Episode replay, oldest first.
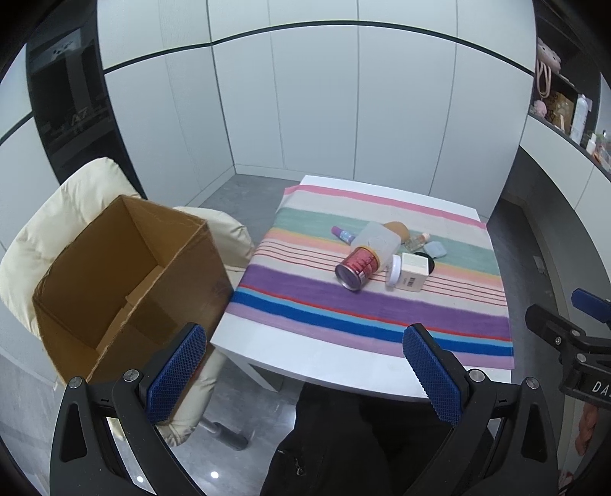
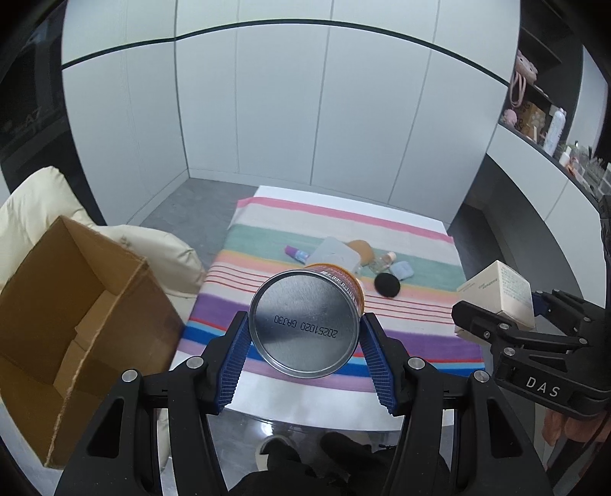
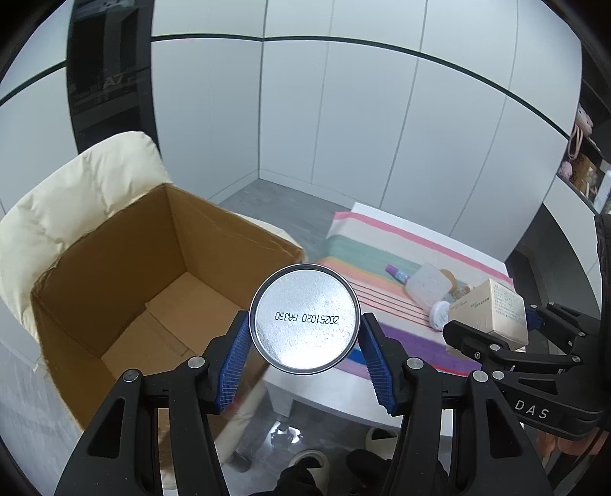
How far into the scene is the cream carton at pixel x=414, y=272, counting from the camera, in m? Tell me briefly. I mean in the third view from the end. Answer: Around 0.365 m.
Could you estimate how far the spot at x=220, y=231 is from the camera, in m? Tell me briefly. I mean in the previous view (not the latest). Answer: It's roughly 1.155 m from the lens.
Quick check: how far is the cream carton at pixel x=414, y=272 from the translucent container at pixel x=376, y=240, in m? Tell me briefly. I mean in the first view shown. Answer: About 0.104 m apart.
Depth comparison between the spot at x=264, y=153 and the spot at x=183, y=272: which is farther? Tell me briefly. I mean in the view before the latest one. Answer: The spot at x=264, y=153 is the farther one.
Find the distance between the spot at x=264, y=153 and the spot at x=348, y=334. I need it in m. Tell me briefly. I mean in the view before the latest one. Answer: About 1.339 m, straight-line.
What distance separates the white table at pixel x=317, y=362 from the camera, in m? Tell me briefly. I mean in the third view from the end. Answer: The depth is 0.327 m.
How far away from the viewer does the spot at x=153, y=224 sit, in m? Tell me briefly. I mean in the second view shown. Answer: It's 1.149 m away.
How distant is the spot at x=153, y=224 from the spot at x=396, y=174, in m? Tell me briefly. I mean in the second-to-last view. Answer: It's about 1.397 m.
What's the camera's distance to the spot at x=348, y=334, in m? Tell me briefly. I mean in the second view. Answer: That's 0.105 m.
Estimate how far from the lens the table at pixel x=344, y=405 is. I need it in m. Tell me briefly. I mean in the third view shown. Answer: About 0.289 m from the camera.
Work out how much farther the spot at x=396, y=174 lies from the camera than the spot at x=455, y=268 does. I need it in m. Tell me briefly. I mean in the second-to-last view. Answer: About 0.667 m.
